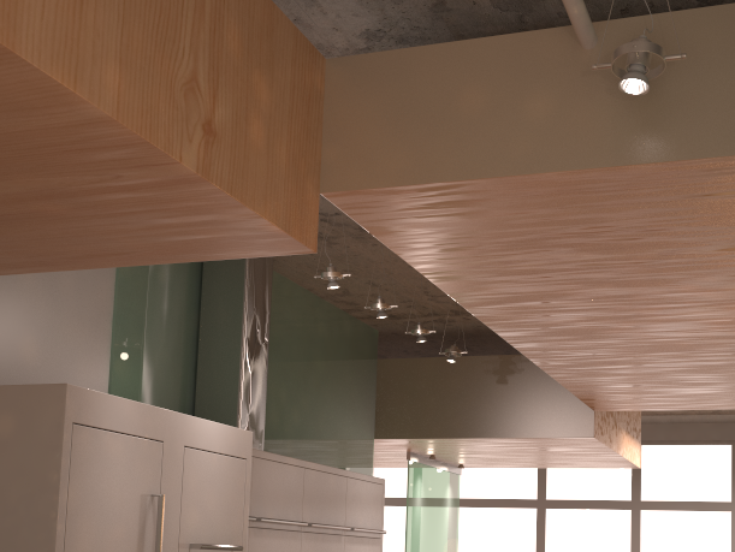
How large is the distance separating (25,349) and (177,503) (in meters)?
0.93

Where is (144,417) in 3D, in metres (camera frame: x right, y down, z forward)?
(-0.77, 0.49, 3.69)

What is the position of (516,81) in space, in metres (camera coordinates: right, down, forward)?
(0.40, -0.52, 2.95)

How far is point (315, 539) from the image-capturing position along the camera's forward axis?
5.57m

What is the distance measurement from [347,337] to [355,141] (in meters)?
4.09

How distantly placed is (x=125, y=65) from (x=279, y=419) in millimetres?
4050

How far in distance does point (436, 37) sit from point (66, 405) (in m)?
1.62

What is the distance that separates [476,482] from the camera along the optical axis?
11560 mm

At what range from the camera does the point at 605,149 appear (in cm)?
280

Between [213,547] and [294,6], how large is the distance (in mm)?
1932

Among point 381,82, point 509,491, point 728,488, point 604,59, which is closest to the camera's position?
point 604,59

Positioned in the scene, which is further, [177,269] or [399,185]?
[177,269]

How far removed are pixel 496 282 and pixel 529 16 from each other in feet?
3.24

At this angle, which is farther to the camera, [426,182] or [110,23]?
[426,182]

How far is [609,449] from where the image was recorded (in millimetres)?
7431

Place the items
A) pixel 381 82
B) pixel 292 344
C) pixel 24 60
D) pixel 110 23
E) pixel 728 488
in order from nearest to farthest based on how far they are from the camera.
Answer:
pixel 24 60
pixel 110 23
pixel 381 82
pixel 292 344
pixel 728 488

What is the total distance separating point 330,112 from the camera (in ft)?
10.3

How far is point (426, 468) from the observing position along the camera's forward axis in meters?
8.49

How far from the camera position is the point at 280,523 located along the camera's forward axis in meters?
5.15

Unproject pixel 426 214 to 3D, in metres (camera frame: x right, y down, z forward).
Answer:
(0.18, -0.18, 3.22)

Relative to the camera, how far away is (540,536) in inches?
438

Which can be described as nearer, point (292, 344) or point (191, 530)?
point (191, 530)

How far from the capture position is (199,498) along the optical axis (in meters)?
3.95
